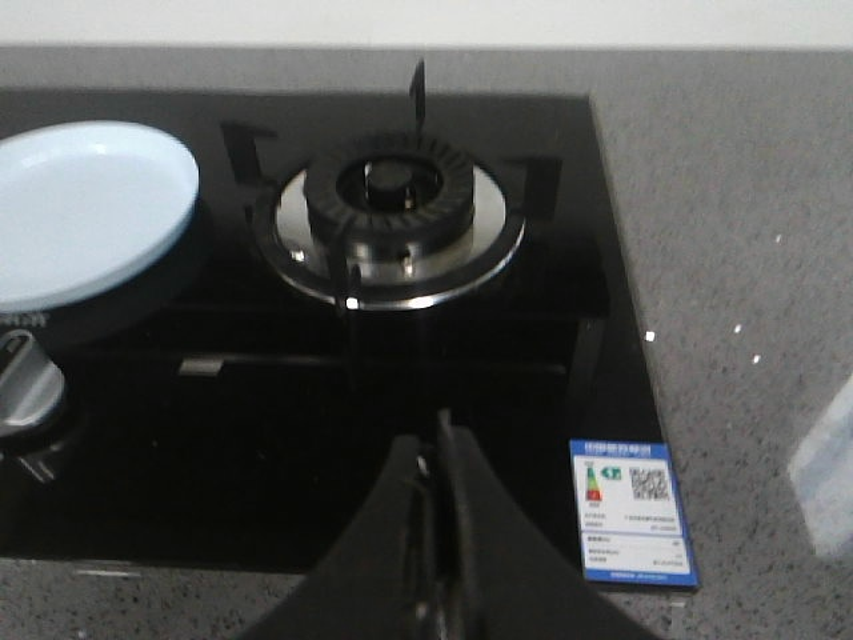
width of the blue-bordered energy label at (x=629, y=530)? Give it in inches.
roughly 1.8 in
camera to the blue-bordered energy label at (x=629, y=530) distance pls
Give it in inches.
About 11.4 in from the camera.
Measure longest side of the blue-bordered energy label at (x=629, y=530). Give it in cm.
Roughly 6.6 cm.
